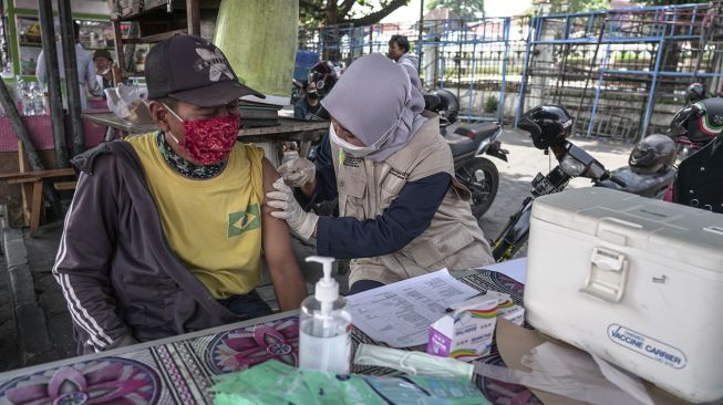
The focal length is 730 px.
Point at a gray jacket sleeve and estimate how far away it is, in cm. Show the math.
Location: (93, 259)
Edges: (95, 350), (97, 162)
Size in the image = √((97 − 95)² + (350 − 162)²) = 188 px
Physical size ≈ 37.7 cm
Distance from the camera = focal length × physical size ÷ size in the image = 730 × 37.7 ÷ 188 = 146.4 cm
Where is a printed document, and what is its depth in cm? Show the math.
Location: (406, 308)
Edges: (354, 324), (475, 289)
Size in the image = √((475 − 354)² + (324 − 289)²) = 126 px
Physical size ≈ 24.8 cm
Distance from the camera = focal length × physical size ÷ size in the image = 730 × 24.8 ÷ 126 = 143.7 cm
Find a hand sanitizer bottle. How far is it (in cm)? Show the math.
Location: (324, 325)
Edges: (323, 257), (326, 371)
Size in the image = √((326 − 323)² + (371 − 257)²) = 114 px
Physical size ≈ 17.1 cm
Distance from the camera = focal length × physical size ÷ size in the image = 730 × 17.1 ÷ 114 = 109.5 cm
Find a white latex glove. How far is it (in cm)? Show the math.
Location: (291, 210)
Edges: (274, 182), (311, 235)
Size in the image = √((311 − 274)² + (235 − 182)²) = 65 px
Physical size ≈ 15.0 cm
Distance from the camera = focal length × physical size ÷ size in the image = 730 × 15.0 ÷ 65 = 168.5 cm
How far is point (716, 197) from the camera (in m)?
1.988
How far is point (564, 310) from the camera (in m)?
1.247
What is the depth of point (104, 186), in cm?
147.5
